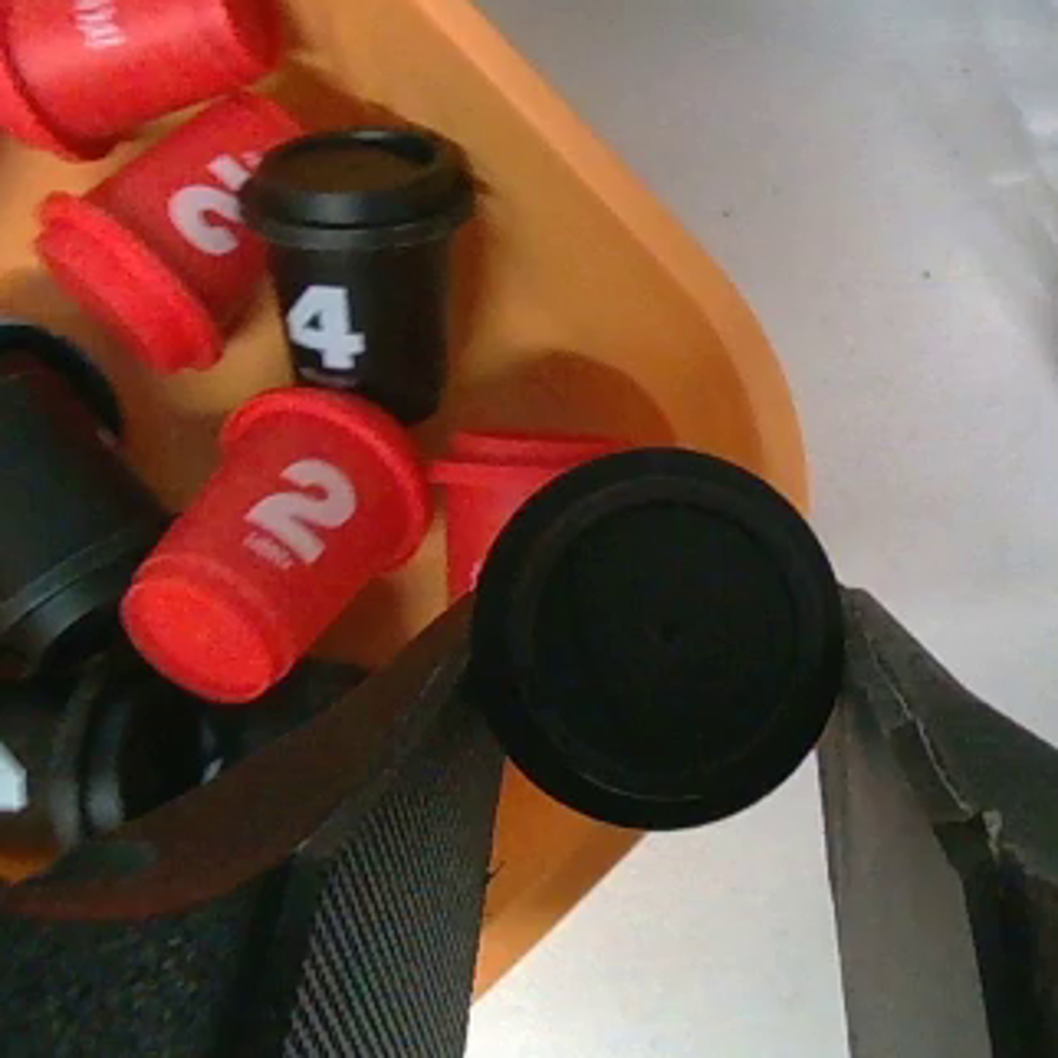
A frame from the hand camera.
From the camera's view, a person staring at the capsules @ <172, 264> hears 'look at the black capsule @ <658, 632>'. Which way do they turn, left or right?

right

Of the capsules @ <172, 264> or the black capsule @ <658, 632>, which would a left-moving sweep hit last?

the capsules

If two balls were rolled at equal speed straight from the camera, one to the black capsule @ <658, 632> and one to the capsules @ <172, 264>, which object would be hit later, the capsules @ <172, 264> or the black capsule @ <658, 632>?

the capsules

Measuring in pixels up from the bottom edge of the photo, is the capsules @ <172, 264> at a lesser height than the black capsule @ <658, 632>?

no

